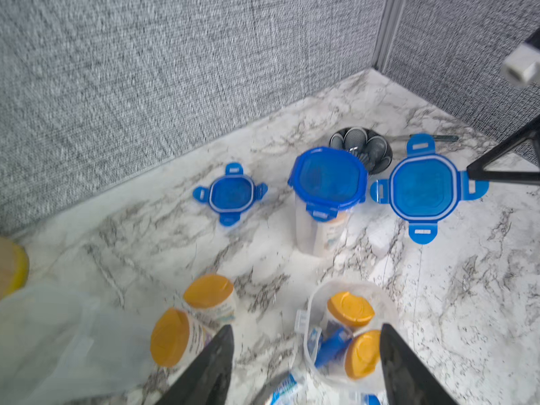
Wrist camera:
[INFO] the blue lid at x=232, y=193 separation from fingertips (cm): 32.5
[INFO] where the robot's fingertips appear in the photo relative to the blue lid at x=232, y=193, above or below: below
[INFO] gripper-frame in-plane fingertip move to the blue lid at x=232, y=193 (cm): left 11.8, then down 6.9
